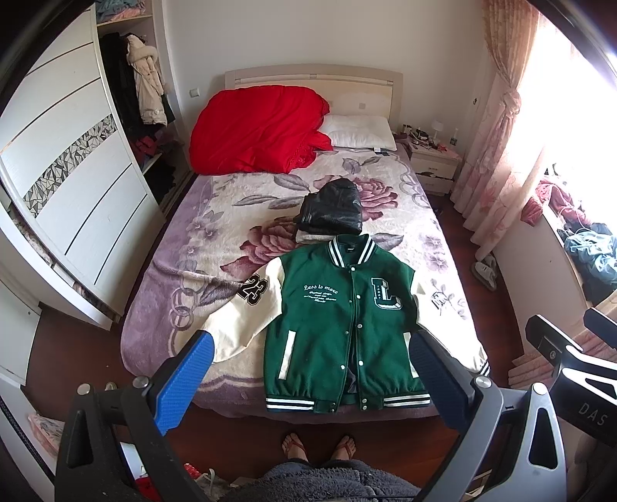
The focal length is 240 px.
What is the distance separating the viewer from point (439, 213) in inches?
68.11

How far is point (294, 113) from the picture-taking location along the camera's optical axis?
128.8 cm

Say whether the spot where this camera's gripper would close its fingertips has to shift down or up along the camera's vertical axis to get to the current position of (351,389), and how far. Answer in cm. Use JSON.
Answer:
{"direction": "down", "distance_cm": 34.0}

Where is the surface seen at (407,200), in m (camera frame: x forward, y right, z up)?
(1.165, 0.516, 0.324)

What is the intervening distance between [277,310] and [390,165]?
119.1 cm

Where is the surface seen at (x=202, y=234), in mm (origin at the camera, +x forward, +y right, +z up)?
(1017, -499, 127)

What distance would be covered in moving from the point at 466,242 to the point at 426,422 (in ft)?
4.39

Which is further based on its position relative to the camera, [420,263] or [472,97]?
[472,97]

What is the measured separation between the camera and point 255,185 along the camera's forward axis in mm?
1212

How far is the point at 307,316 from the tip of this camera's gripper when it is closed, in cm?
63.6

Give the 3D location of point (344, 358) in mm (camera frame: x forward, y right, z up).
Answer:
(674, 102, -289)

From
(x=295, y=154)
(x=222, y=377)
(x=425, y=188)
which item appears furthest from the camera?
(x=425, y=188)

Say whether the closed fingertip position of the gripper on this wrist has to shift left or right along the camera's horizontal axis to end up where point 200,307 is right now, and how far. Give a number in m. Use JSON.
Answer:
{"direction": "left", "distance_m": 0.406}

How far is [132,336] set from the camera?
2.351 feet

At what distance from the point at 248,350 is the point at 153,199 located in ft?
4.94

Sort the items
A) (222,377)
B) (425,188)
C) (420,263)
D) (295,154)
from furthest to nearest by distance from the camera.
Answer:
(425,188), (295,154), (420,263), (222,377)

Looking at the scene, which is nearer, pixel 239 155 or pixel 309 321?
pixel 309 321

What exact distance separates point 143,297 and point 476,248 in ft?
6.99

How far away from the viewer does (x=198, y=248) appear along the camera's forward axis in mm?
966

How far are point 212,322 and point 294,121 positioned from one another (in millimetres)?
1220

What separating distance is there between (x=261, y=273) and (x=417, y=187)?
1032 mm

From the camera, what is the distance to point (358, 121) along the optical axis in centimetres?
152.5

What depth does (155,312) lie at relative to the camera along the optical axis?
789 mm

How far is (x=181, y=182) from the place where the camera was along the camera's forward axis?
2009mm

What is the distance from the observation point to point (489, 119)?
1112 millimetres

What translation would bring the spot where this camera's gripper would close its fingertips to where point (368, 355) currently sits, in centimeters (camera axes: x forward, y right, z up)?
(54.4, 17.7, -25.2)
